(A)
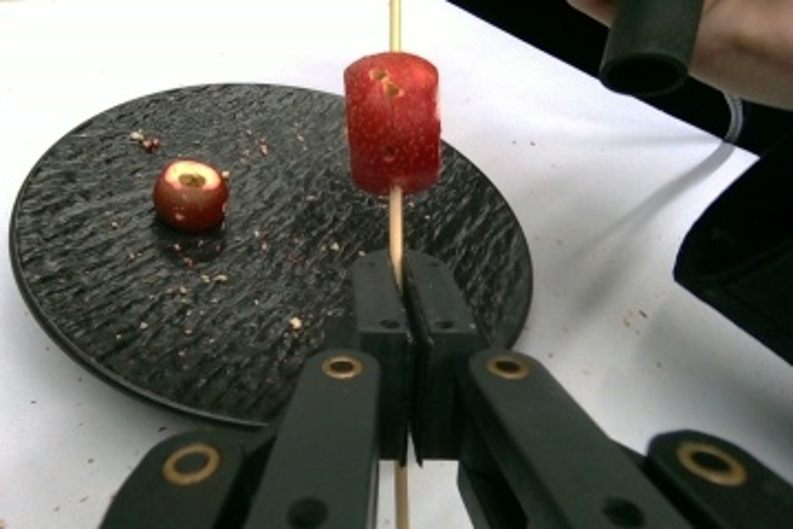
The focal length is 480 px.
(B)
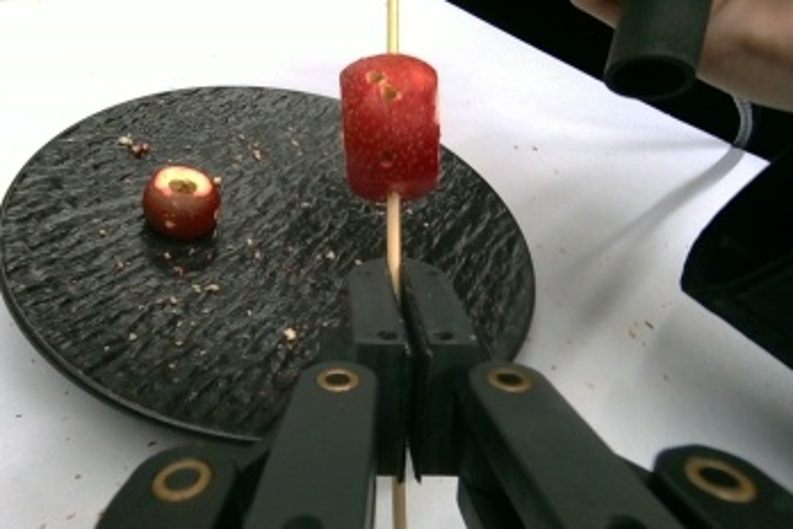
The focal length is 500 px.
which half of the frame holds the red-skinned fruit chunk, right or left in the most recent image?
left
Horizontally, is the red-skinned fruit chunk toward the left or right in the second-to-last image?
left
